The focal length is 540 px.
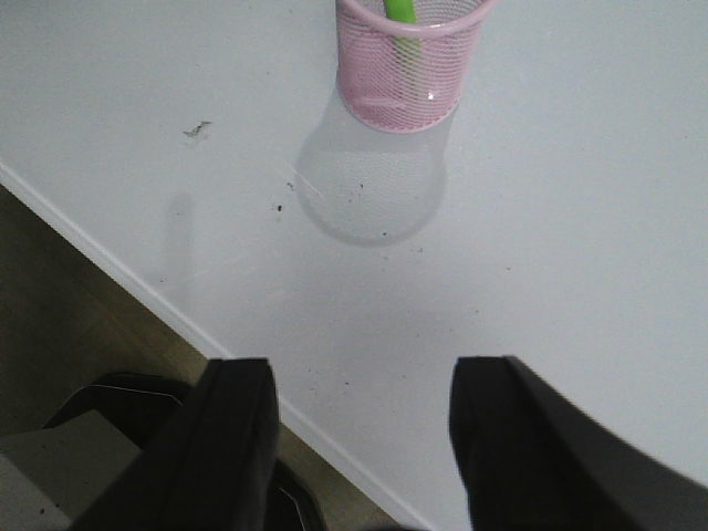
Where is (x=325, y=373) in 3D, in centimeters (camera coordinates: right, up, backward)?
(-1.3, -6.6, -29.9)

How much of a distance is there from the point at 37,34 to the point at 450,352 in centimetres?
33.6

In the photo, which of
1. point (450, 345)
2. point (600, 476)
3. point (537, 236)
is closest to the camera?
point (600, 476)

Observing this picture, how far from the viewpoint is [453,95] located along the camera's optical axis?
0.329m

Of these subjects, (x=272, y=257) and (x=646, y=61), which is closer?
(x=272, y=257)

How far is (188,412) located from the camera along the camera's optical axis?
0.312ft

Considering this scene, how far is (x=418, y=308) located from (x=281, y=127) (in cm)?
14.3

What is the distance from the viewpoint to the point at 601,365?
0.304 m

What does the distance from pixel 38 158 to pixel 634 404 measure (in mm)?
373

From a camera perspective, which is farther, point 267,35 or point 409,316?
point 267,35

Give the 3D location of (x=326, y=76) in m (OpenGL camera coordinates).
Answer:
(-0.015, 0.115, -0.358)

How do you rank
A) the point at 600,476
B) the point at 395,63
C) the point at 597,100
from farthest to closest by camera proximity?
the point at 597,100
the point at 395,63
the point at 600,476

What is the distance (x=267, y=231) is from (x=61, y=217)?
122 mm

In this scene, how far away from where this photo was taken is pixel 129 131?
343mm

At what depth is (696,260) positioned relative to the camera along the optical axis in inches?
12.75

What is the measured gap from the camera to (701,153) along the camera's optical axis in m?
0.346

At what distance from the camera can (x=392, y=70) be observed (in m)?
0.286

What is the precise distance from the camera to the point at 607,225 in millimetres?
330

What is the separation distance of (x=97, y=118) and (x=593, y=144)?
1.025 feet

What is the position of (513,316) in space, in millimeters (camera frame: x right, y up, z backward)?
(93, -37, -311)

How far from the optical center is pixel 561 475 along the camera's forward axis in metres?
0.081

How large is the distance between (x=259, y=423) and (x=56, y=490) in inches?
29.75

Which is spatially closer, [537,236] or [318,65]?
[537,236]
